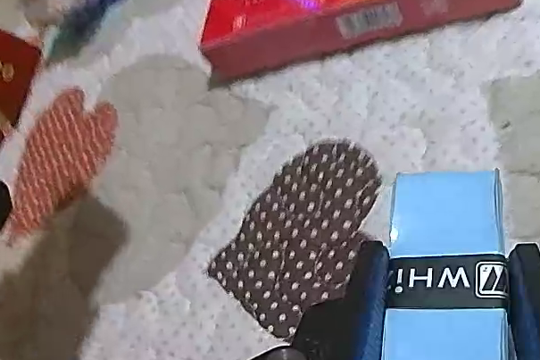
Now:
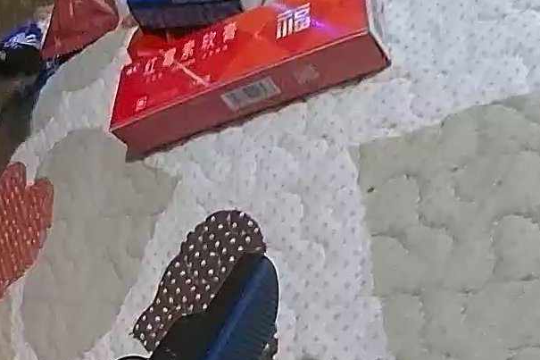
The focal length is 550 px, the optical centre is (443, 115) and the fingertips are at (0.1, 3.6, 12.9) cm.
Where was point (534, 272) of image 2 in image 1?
out of view
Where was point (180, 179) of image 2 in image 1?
[274, 108]
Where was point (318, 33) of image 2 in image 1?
out of view
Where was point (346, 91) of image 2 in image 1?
[473, 27]
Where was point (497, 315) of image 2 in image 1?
out of view
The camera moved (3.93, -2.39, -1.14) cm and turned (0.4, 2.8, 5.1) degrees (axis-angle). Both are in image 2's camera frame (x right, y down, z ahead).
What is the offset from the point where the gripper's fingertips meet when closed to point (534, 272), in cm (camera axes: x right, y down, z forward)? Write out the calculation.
In image 1: out of view, so can't triangulate
Estimated depth ≈ 16.8 cm
Right of the camera ≈ 2.9 cm
Down from the camera ≈ 5.0 cm
From the fingertips = (right, down, depth) - fingertips = (2.9, 5.0, 16.8) - (0.1, 3.6, 12.9) = (2.8, 1.4, 3.9) cm
Between the fingers? no
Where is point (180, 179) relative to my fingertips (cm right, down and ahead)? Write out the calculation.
In image 1: (274, 108)
Lens distortion: too large to triangulate
Estimated depth ≈ 22.9 cm
Right of the camera ≈ -12.0 cm
Down from the camera ≈ 2.9 cm
From the fingertips = (right, down, depth) - fingertips = (-12.0, 2.9, 22.9) - (0.1, 3.6, 12.9) = (-12.1, -0.7, 10.0) cm
Between the fingers? no
